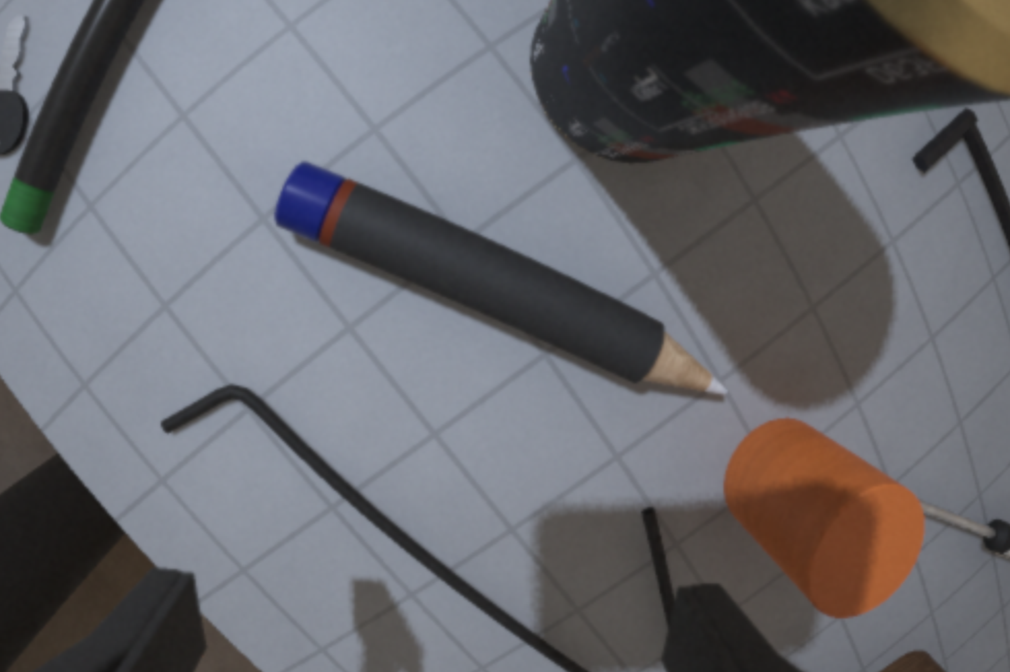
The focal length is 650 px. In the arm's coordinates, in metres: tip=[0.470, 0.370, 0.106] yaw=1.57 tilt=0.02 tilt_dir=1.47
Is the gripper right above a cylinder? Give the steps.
Cylinder: at (825, 516)
Going straight down, the gripper lands at: (434, 452)
Gap right in the image ≈ 0.093 m
Gap up in the image ≈ 0.005 m (measured in the arm's xy plane; from this camera angle, the point appears below the landing spot)
Image right, in the arm's axes = (cos(yaw), sin(yaw)) = (cos(1.57), sin(1.57)) = (0.001, 1.000)
Image up, in the arm's axes = (-sin(yaw), cos(yaw)) = (-1.000, 0.001)
Move = gap right × image right + gap up × image up = 0.093 × (0.001, 1.000) + 0.005 × (-1.000, 0.001) = (-0.005, 0.093) m
Target = tip + move = (0.470, 0.370) + (-0.005, 0.093) = (0.465, 0.463) m
Distance to move = √((-0.005)² + 0.093²) = 0.093 m
Lined up (within 0.02 m)? 0.093 ≥ 0.02, so no
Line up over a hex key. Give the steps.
Hex key: at (996, 194)
Going straight down, the gripper lands at: (434, 452)
Gap right in the image ≈ 0.190 m
Gap up in the image ≈ 0.095 m
Image right, in the arm's axes = (cos(yaw), sin(yaw)) = (cos(1.57), sin(1.57)) = (0.001, 1.000)
Image up, in the arm's axes = (-sin(yaw), cos(yaw)) = (-1.000, 0.001)
Move = gap right × image right + gap up × image up = 0.190 × (0.001, 1.000) + 0.095 × (-1.000, 0.001) = (-0.095, 0.190) m
Target = tip + move = (0.470, 0.370) + (-0.095, 0.190) = (0.375, 0.560) m
Distance to move = √((-0.095)² + 0.190²) = 0.212 m
Lined up before moving (within 0.02 m)? 0.212 ≥ 0.02, so no
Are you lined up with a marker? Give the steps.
Marker: at (485, 277)
Going straight down, the gripper lands at: (434, 452)
Gap right in the image ≈ 0.011 m
Gap up in the image ≈ 0.052 m
Image right, in the arm's axes = (cos(yaw), sin(yaw)) = (cos(1.57), sin(1.57)) = (0.001, 1.000)
Image up, in the arm's axes = (-sin(yaw), cos(yaw)) = (-1.000, 0.001)
Move = gap right × image right + gap up × image up = 0.011 × (0.001, 1.000) + 0.052 × (-1.000, 0.001) = (-0.052, 0.011) m
Target = tip + move = (0.470, 0.370) + (-0.052, 0.011) = (0.418, 0.381) m
Distance to move = √((-0.052)² + 0.011²) = 0.053 m
Lined up (within 0.02 m)? 0.053 ≥ 0.02, so no
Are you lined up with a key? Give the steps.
Key: at (5, 99)
Going straight down, the gripper lands at: (434, 452)
Gap right in the image ≈ -0.133 m
Gap up in the image ≈ 0.107 m
Image right, in the arm's axes = (cos(yaw), sin(yaw)) = (cos(1.57), sin(1.57)) = (0.001, 1.000)
Image up, in the arm's axes = (-sin(yaw), cos(yaw)) = (-1.000, 0.001)
Move = gap right × image right + gap up × image up = -0.133 × (0.001, 1.000) + 0.107 × (-1.000, 0.001) = (-0.107, -0.133) m
Target = tip + move = (0.470, 0.370) + (-0.107, -0.133) = (0.363, 0.237) m
Distance to move = √((-0.107)² + (-0.133)²) = 0.171 m
Lined up (within 0.02 m)? 0.171 ≥ 0.02, so no
